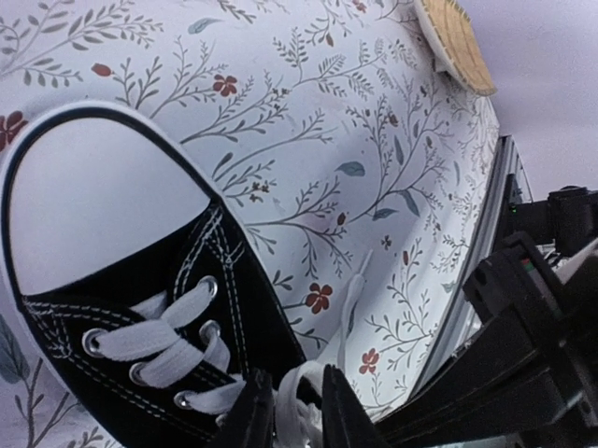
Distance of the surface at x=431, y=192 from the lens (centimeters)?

25.9 cm

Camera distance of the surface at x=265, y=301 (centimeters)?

12.0 cm

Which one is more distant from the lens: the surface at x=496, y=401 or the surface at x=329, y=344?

the surface at x=329, y=344

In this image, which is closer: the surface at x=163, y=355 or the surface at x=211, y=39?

the surface at x=163, y=355

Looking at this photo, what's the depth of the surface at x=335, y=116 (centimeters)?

19.7 cm

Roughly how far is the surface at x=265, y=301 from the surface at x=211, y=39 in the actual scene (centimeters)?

13.5 cm

